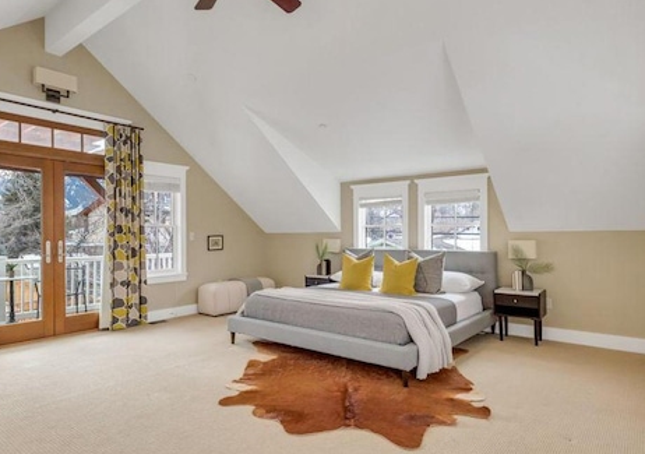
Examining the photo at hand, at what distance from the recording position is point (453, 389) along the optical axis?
3.39 metres

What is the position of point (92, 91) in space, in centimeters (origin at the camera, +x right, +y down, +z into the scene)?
(-294, -172, 552)

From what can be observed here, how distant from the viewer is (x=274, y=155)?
588 cm

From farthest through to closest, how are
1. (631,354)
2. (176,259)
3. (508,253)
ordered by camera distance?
(176,259)
(508,253)
(631,354)

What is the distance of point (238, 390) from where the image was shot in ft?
11.0

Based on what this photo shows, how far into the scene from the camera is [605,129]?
392cm

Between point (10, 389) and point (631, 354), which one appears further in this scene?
point (631, 354)

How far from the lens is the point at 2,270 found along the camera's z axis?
4.83 meters

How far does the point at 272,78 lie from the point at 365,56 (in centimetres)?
117

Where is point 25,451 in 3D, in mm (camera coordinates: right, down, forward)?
(-1693, 1284, 2369)

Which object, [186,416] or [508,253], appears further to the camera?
[508,253]

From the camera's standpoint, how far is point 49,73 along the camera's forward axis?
4937mm

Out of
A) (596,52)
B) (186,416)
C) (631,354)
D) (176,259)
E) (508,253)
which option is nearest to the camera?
(186,416)

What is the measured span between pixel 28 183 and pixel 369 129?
4065 mm

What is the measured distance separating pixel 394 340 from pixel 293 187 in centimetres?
333

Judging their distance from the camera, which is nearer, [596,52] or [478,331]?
[596,52]

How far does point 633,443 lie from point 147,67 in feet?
19.6

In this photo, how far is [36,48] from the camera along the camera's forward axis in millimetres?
4935

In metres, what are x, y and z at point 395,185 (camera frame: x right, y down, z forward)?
(1.06, -0.60, 6.30)

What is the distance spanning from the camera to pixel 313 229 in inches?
282

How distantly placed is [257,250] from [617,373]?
18.2ft

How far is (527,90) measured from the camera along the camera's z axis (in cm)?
387

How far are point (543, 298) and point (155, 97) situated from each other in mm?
5474
